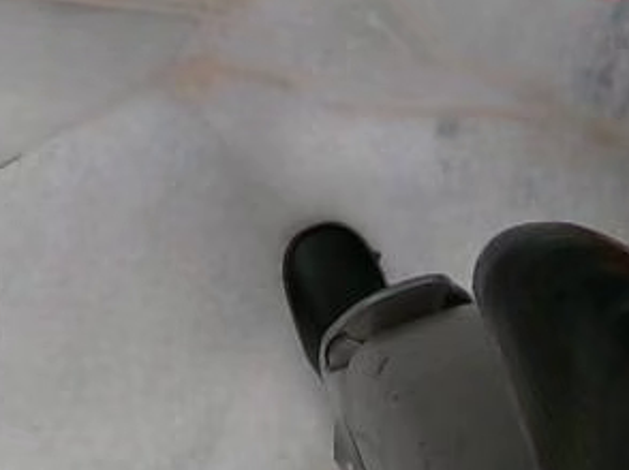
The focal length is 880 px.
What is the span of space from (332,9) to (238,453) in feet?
1.09

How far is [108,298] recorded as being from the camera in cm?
62.9

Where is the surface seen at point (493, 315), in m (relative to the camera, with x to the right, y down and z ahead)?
(0.021, 0.010, 0.108)

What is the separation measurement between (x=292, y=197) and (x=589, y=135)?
0.21m

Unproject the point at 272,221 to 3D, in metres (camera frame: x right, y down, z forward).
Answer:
(-0.031, -0.010, 0.634)

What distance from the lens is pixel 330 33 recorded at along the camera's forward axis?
2.049ft

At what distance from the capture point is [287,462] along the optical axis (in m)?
0.65

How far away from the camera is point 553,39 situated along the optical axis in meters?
0.64

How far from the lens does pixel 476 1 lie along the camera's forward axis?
63.3cm

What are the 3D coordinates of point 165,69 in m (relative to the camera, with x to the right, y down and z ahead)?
(-0.107, -0.119, 0.617)

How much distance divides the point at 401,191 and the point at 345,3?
140mm

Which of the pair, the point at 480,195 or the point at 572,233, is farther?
the point at 480,195

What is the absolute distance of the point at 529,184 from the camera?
2.133 ft

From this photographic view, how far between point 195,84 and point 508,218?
24.4 centimetres

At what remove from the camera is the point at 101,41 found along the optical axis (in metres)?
0.61

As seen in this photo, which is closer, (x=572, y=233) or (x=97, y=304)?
(x=572, y=233)

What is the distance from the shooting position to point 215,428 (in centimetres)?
64.5

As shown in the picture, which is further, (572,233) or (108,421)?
(108,421)

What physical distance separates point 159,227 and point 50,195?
0.275ft

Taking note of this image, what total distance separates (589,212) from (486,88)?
116 mm

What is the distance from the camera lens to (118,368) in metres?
0.63
